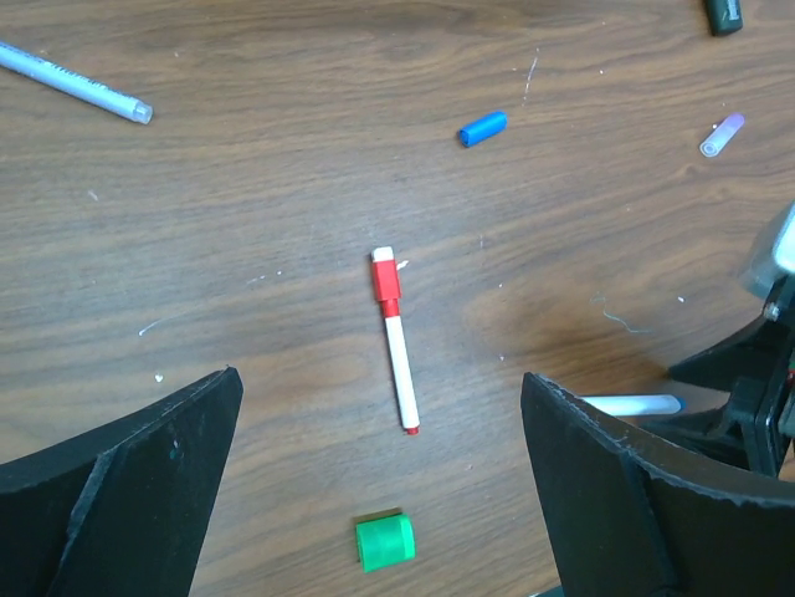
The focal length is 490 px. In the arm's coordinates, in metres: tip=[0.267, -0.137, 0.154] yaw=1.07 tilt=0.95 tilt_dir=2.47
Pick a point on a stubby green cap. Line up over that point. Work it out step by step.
Stubby green cap: at (385, 542)
Going straight down, the gripper lands at: (330, 365)
Offset right in the picture ~ 0.031 m
Offset up in the picture ~ -0.099 m
Picture right, in the arm's axes = (cos(yaw), sin(yaw)) = (cos(1.07), sin(1.07)) = (0.480, 0.877)
Picture up, in the arm's axes = (-sin(yaw), cos(yaw)) = (-0.877, 0.480)
Move = offset right * picture right + offset up * picture up = 0.031 * (0.480, 0.877) + (-0.099) * (-0.877, 0.480) = (0.102, -0.020) m
Target = tip + move = (0.267, -0.137) + (0.102, -0.020) = (0.369, -0.157) m
Distance to move = sqrt(0.102**2 + (-0.020)**2) = 0.104 m
Lined up before moving (within 0.02 m)? 0.104 >= 0.02, so no
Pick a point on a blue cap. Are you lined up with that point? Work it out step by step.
Blue cap: at (483, 128)
Going straight down, the gripper lands at: (330, 365)
Offset right in the picture ~ 0.092 m
Offset up in the picture ~ 0.150 m
Picture right, in the arm's axes = (cos(yaw), sin(yaw)) = (cos(1.07), sin(1.07)) = (0.480, 0.877)
Picture up, in the arm's axes = (-sin(yaw), cos(yaw)) = (-0.877, 0.480)
Move = offset right * picture right + offset up * picture up = 0.092 * (0.480, 0.877) + 0.150 * (-0.877, 0.480) = (-0.087, 0.153) m
Target = tip + move = (0.267, -0.137) + (-0.087, 0.153) = (0.180, 0.016) m
Distance to move = sqrt((-0.087)**2 + 0.153**2) = 0.176 m
Lined up (within 0.02 m)? 0.176 >= 0.02, so no
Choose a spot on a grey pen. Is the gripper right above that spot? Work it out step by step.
Grey pen: at (75, 82)
Going straight down, the gripper lands at: (330, 365)
Offset right in the picture ~ -0.137 m
Offset up in the picture ~ 0.146 m
Picture right, in the arm's axes = (cos(yaw), sin(yaw)) = (cos(1.07), sin(1.07)) = (0.480, 0.877)
Picture up, in the arm's axes = (-sin(yaw), cos(yaw)) = (-0.877, 0.480)
Move = offset right * picture right + offset up * picture up = -0.137 * (0.480, 0.877) + 0.146 * (-0.877, 0.480) = (-0.194, -0.050) m
Target = tip + move = (0.267, -0.137) + (-0.194, -0.050) = (0.073, -0.187) m
Distance to move = sqrt((-0.194)**2 + (-0.050)**2) = 0.200 m
Lined up (within 0.02 m)? 0.200 >= 0.02, so no
